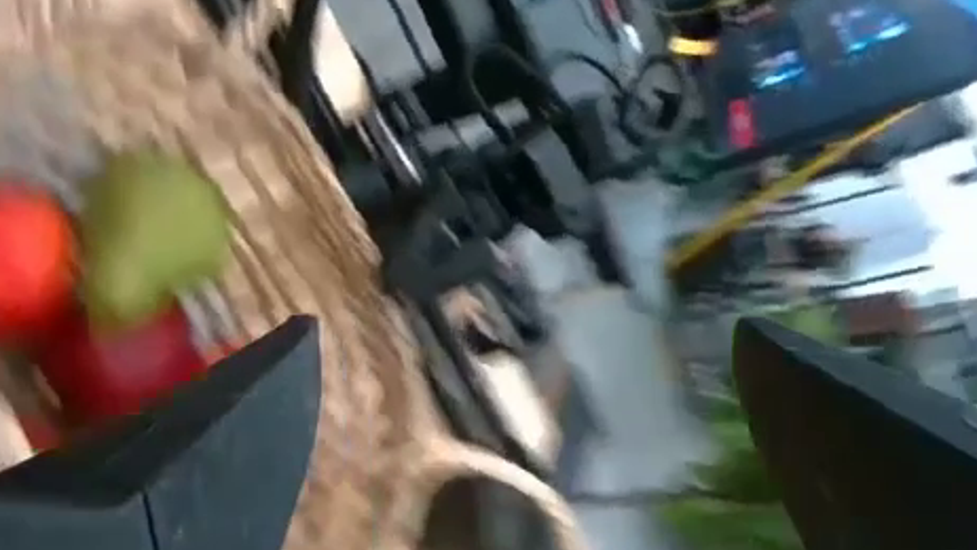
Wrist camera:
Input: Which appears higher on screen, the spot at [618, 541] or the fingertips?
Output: In the photo, the fingertips appear higher than the spot at [618, 541].
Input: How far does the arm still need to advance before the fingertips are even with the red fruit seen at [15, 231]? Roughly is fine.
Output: 20 cm in the pointing direction.
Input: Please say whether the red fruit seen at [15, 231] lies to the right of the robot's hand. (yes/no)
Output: no
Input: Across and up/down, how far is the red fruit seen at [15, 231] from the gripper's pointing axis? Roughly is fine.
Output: Go 22 cm left and 6 cm down.
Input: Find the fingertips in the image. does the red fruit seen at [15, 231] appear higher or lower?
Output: The red fruit seen at [15, 231] is higher in the image.
